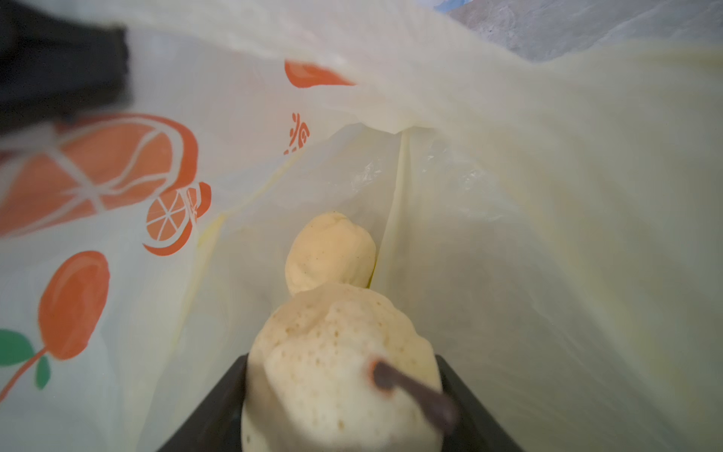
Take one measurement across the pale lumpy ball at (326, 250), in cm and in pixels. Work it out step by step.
True span ≈ 6.5 cm
Opposite edges: (288, 255), (375, 246)
Span in pixels = √((375 - 288)² + (255 - 246)²) = 87 px
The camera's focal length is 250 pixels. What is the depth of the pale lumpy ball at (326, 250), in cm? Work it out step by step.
Depth = focal length · true span / span in pixels = 250 · 6.5 / 87 = 18.7 cm
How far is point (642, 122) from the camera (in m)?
0.156
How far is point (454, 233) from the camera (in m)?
0.190
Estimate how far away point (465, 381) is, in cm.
14.8
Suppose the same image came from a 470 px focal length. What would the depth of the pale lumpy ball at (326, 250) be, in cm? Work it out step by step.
Depth = focal length · true span / span in pixels = 470 · 6.5 / 87 = 35.1 cm
